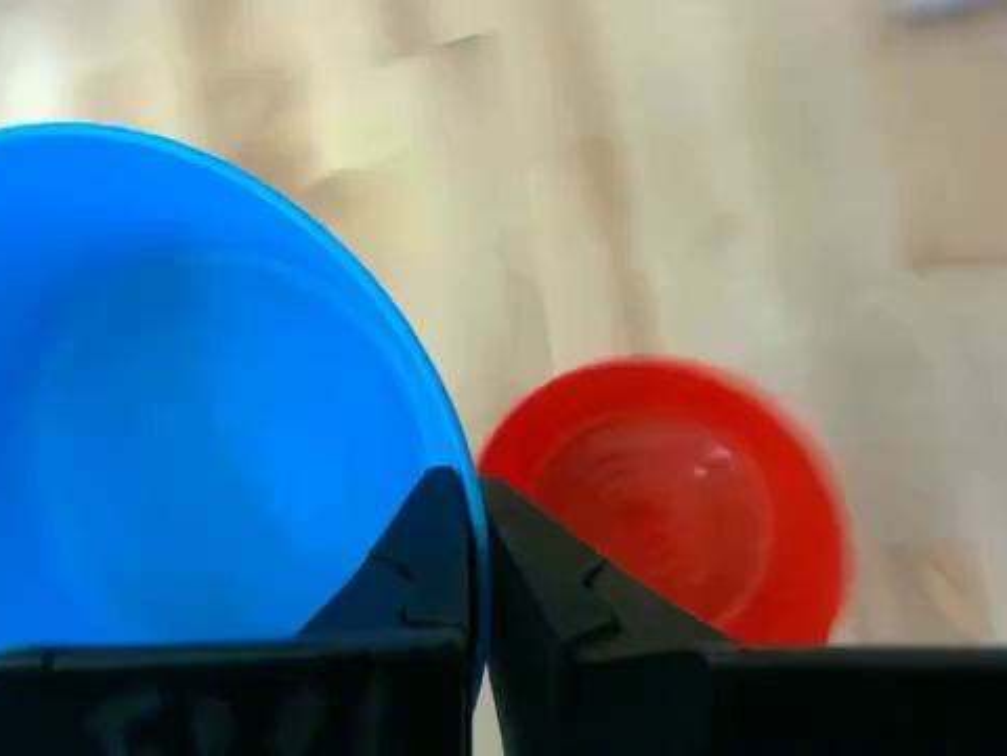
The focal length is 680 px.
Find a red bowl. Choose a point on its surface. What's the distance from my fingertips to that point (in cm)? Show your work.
Where the fingertips would meet: pixel (478, 503), depth ≈ 11.0 cm
Red bowl: pixel (663, 460), depth ≈ 25.2 cm
Forward = object depth - fingertip depth = 25.2 - 11.0 = 14.2 cm
Right of the fingertips ≈ 8.2 cm
Down from the fingertips ≈ 0.9 cm
Distance = √(forward² + right² + down²) = √(14.2² + 8.2² + 0.9²) = 16.4 cm
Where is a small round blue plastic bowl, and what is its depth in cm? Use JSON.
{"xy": [108, 423], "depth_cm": 13.5}
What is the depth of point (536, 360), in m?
0.27
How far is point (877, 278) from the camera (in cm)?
23.8
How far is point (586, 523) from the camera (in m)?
0.26
